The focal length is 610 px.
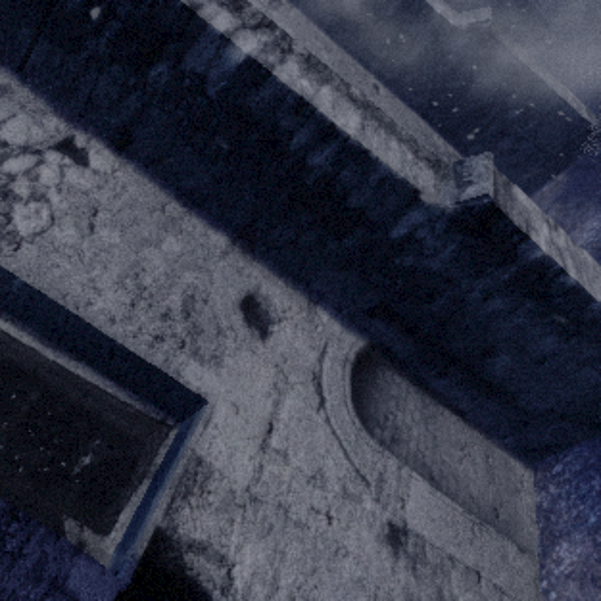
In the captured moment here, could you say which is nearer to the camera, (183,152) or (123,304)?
(123,304)

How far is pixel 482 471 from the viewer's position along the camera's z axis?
16.0 ft

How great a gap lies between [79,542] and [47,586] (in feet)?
1.60

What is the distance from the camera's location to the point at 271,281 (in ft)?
14.8

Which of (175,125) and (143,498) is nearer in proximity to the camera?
(143,498)

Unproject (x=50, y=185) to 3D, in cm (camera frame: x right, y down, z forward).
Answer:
(-152, -72, 376)

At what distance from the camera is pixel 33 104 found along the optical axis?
13.1 feet

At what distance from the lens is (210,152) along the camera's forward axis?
411cm

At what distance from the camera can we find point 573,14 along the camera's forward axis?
10.7m

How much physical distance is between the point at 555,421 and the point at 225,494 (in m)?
2.85

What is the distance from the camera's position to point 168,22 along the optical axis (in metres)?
3.57

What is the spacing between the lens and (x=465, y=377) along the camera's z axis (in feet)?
16.0

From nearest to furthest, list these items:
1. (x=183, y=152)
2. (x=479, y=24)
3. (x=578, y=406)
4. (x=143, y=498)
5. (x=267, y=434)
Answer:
1. (x=143, y=498)
2. (x=267, y=434)
3. (x=183, y=152)
4. (x=578, y=406)
5. (x=479, y=24)

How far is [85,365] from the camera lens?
12.1 feet

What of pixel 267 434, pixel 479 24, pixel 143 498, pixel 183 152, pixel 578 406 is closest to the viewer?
pixel 143 498

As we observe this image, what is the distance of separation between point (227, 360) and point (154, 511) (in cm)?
102

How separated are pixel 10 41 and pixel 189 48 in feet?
4.01

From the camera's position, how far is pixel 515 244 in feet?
13.1

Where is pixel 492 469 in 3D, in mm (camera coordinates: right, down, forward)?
(1520, 1297, 4960)

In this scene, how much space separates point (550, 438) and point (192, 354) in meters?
3.09

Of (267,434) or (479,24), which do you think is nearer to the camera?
(267,434)

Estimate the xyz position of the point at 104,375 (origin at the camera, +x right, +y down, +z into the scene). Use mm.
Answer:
(-1142, 416, 3743)

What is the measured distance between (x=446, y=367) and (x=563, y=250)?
1.29 meters
